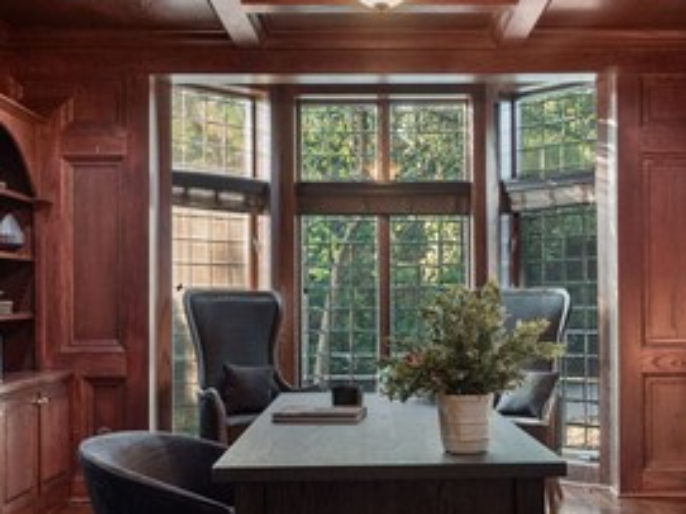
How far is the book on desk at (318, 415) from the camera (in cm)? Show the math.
Edge pixels: (271, 416), (365, 414)
Real size ≈ 31.7 cm
Apparent size = sqrt((365 - 271)^2 + (416 - 414)^2) = 94 px
Focal length ≈ 930 px
Distance from the camera = focal length * real size / apparent size = 930 * 31.7 / 94 = 313.6 cm
